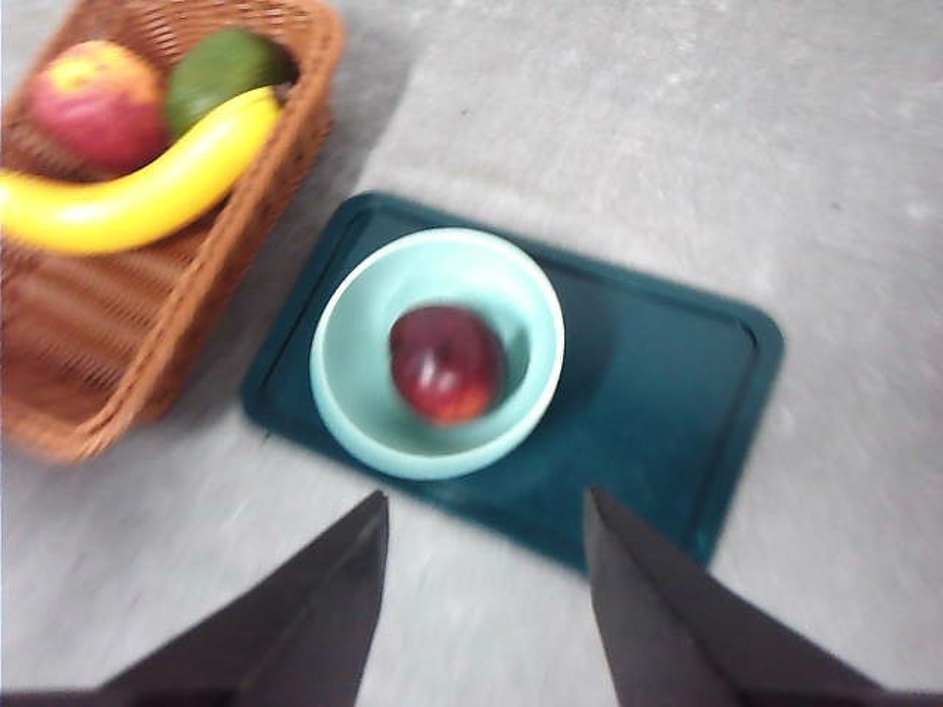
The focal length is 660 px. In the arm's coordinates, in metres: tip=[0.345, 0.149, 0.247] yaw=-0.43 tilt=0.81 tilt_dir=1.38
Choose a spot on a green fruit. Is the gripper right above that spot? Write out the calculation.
Green fruit: at (223, 71)
Spot straight below the gripper: (586, 593)
Gap right in the picture ≈ -0.183 m
Gap up in the picture ≈ 0.272 m
Picture right, in the arm's axes = (cos(yaw), sin(yaw)) = (cos(-0.43), sin(-0.43)) = (0.909, -0.417)
Picture up, in the arm's axes = (-sin(yaw), cos(yaw)) = (0.417, 0.909)
Move = gap right * picture right + gap up * picture up = -0.183 * (0.909, -0.417) + 0.272 * (0.417, 0.909) = (-0.053, 0.324) m
Goal = tip + move = (0.345, 0.149) + (-0.053, 0.324) = (0.292, 0.473) m
Length of the move = sqrt((-0.053)^2 + 0.324^2) = 0.328 m
Lined up (within 0.02 m)? 0.328 >= 0.02, so no
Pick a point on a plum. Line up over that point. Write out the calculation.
Plum: at (445, 364)
Spot straight below the gripper: (586, 593)
Gap right in the picture ≈ -0.055 m
Gap up in the picture ≈ 0.095 m
Picture right, in the arm's axes = (cos(yaw), sin(yaw)) = (cos(-0.43), sin(-0.43)) = (0.909, -0.417)
Picture up, in the arm's axes = (-sin(yaw), cos(yaw)) = (0.417, 0.909)
Move = gap right * picture right + gap up * picture up = -0.055 * (0.909, -0.417) + 0.095 * (0.417, 0.909) = (-0.010, 0.109) m
Goal = tip + move = (0.345, 0.149) + (-0.010, 0.109) = (0.335, 0.258) m
Length of the move = sqrt((-0.010)^2 + 0.109^2) = 0.109 m
Lined up already (within 0.02 m)? 0.109 >= 0.02, so no
